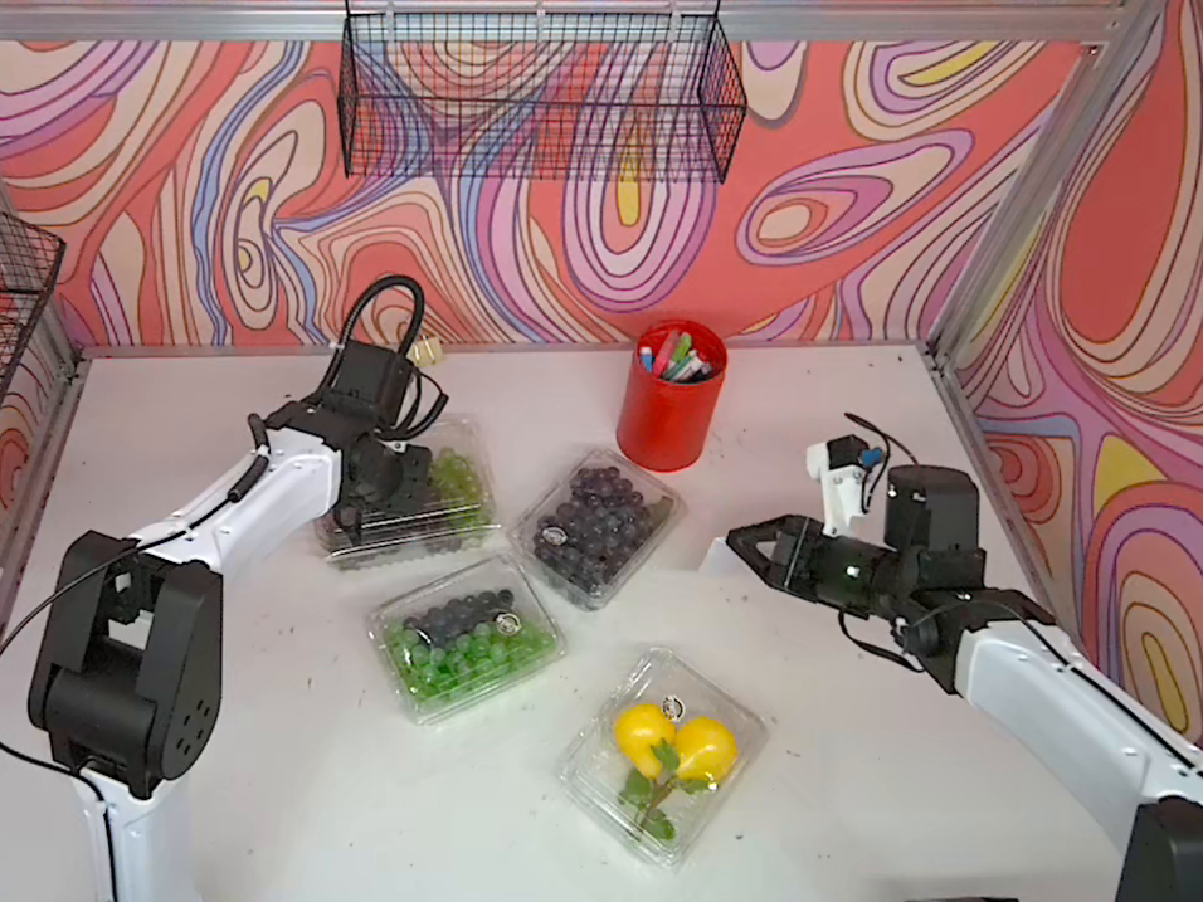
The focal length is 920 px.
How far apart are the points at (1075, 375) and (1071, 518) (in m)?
0.159
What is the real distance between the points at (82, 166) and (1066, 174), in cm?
110.5
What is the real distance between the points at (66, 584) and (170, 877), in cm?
23.0
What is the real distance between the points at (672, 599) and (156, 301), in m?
0.749
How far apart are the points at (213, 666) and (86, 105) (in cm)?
71.7
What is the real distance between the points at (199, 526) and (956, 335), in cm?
106.7
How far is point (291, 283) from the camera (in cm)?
119.1
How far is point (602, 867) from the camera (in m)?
0.830
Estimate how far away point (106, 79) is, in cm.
97.3
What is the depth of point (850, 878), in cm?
82.7
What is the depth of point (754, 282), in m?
1.191
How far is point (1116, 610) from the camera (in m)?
0.950
